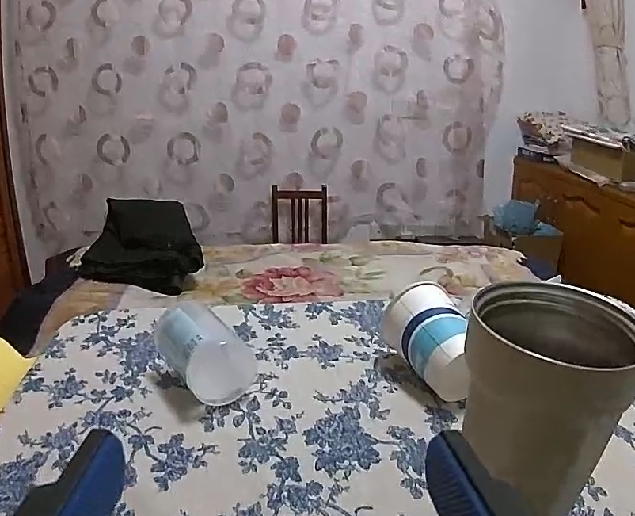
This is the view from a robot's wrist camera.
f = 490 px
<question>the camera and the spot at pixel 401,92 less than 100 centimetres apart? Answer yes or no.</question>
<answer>no</answer>
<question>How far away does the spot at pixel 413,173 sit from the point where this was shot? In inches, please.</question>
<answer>86.9</answer>
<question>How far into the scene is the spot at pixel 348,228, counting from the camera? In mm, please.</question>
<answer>2269</answer>
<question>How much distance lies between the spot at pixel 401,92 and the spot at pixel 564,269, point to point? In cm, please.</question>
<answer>104.6</answer>
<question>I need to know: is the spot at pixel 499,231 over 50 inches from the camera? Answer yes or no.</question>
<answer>yes</answer>
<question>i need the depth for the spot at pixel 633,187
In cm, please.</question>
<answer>154.2</answer>
